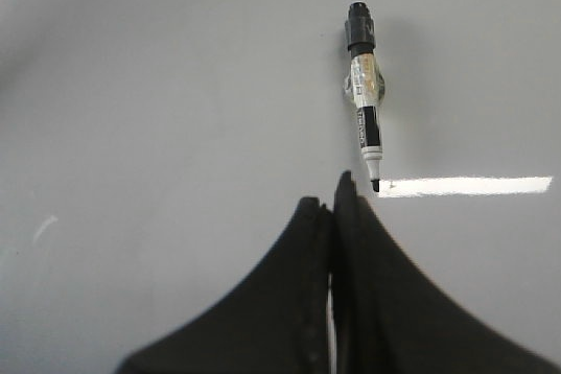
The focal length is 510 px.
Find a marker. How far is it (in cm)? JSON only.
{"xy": [363, 85], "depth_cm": 36.0}
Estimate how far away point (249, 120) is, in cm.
38.1
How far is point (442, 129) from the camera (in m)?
0.375
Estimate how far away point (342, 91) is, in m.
0.384
